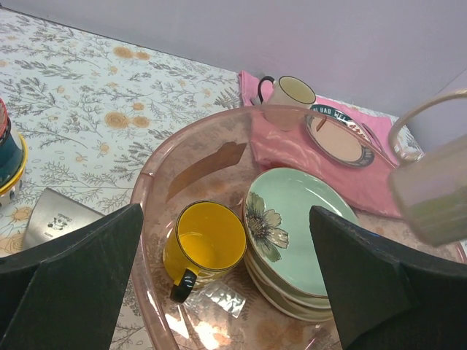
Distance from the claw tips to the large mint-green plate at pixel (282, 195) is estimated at 296 millimeters.
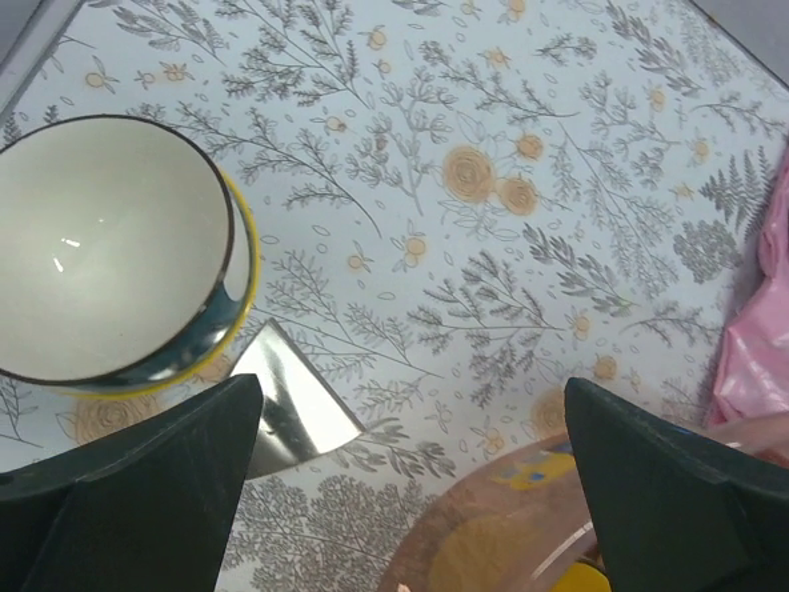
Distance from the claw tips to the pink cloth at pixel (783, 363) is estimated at 411 millimeters.
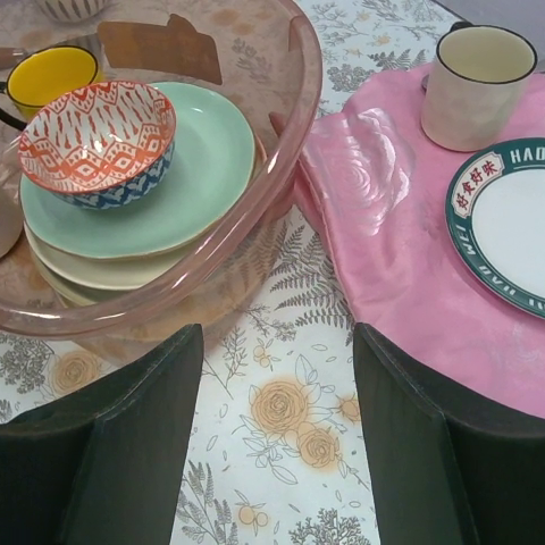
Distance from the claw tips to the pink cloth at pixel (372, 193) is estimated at 306 millimeters.
